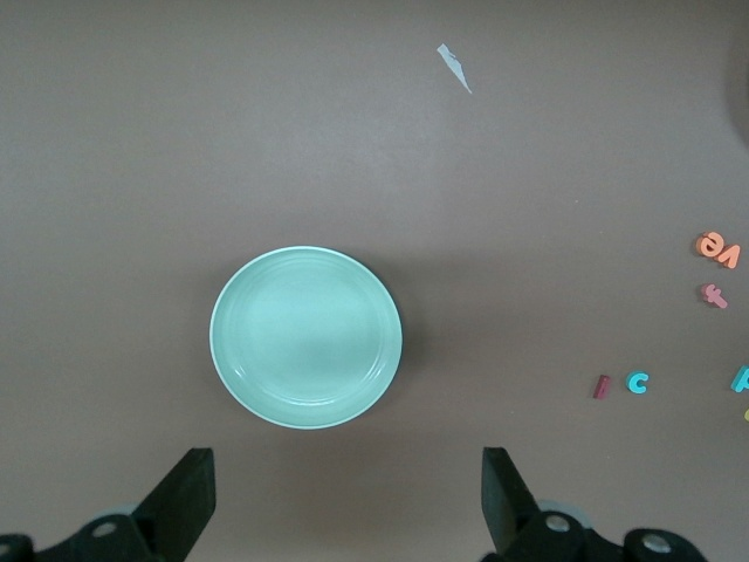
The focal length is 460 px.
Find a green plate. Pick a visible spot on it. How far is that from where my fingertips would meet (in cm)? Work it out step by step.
Where the fingertips would meet: pixel (349, 457), depth ~ 16.4 cm
Green plate: pixel (308, 336), depth ~ 48.9 cm
Forward = object depth - fingertip depth = 48.9 - 16.4 = 32.5 cm
Right of the fingertips ~ -6.5 cm
Down from the fingertips ~ -0.8 cm
Straight-line distance = sqrt(forward**2 + right**2 + down**2) = sqrt(32.5**2 + (-6.5)**2 + (-0.8)**2) = 33.2 cm
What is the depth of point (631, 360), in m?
0.51
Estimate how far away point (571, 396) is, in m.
0.52
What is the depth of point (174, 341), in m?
0.49
